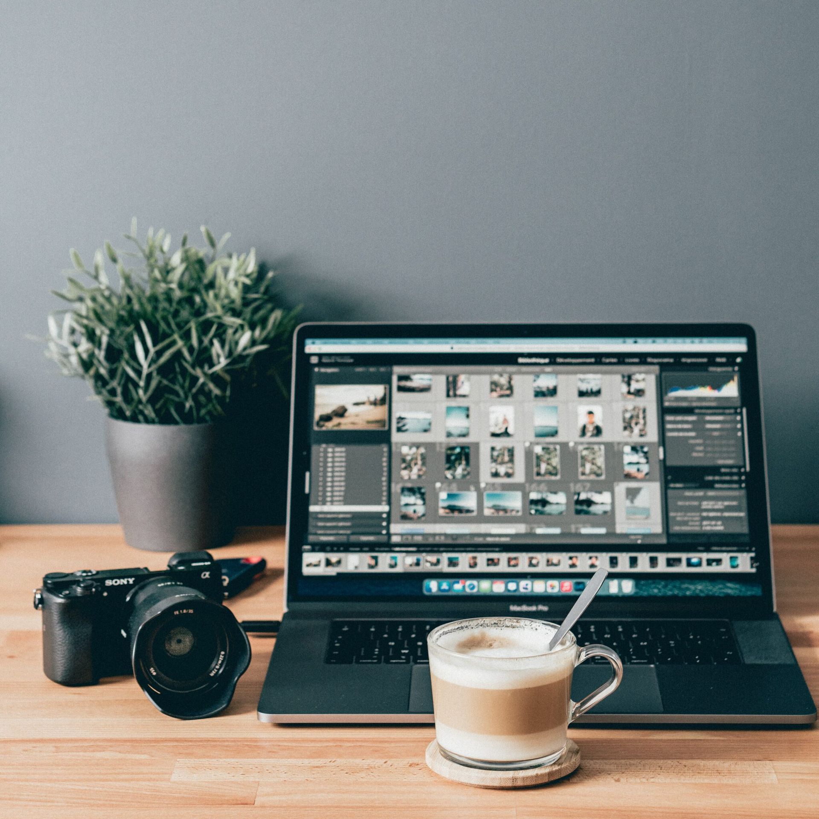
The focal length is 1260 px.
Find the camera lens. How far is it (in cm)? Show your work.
Pixel: (184, 649)
Edge pixels: (152, 582), (217, 712)
Span in pixels = √((217 − 152)² + (712 − 582)²) = 145 px
Real span ≈ 9.3 cm
Distance from the camera = focal length × real span / span in pixels = 1260 × 9.3 / 145 = 80.8 cm
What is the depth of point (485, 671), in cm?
71.2
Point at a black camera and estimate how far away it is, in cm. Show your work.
Pixel: (146, 632)
Edge pixels: (34, 606), (249, 655)
Span in pixels = √((249 − 34)² + (655 − 606)²) = 221 px
Real span ≈ 14.2 cm
Distance from the camera = focal length × real span / span in pixels = 1260 × 14.2 / 221 = 81.0 cm
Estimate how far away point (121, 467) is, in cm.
105.1
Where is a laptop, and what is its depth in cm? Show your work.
Pixel: (528, 516)
Edge pixels: (291, 495), (770, 536)
Span in pixels = √((770 − 291)² + (536 − 495)²) = 481 px
Real span ≈ 35.9 cm
Distance from the camera = focal length × real span / span in pixels = 1260 × 35.9 / 481 = 94.0 cm
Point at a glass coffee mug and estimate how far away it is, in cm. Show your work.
Pixel: (508, 690)
Edge pixels: (432, 698), (621, 679)
Span in pixels = √((621 − 432)² + (698 − 679)²) = 190 px
Real span ≈ 10.8 cm
Distance from the camera = focal length × real span / span in pixels = 1260 × 10.8 / 190 = 71.6 cm
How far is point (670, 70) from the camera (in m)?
1.108
